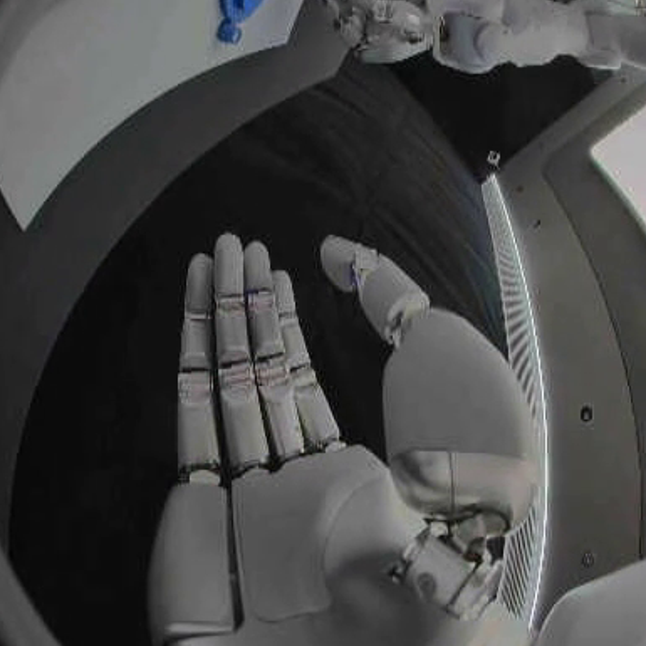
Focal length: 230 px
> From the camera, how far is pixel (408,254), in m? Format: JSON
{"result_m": 1.004}
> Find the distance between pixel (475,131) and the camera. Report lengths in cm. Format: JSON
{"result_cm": 206.0}
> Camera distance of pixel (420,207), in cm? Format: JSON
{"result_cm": 120.5}
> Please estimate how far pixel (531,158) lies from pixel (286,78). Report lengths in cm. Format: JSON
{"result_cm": 309.9}
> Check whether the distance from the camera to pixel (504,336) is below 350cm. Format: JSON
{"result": true}
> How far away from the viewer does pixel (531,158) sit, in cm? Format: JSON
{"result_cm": 166.2}
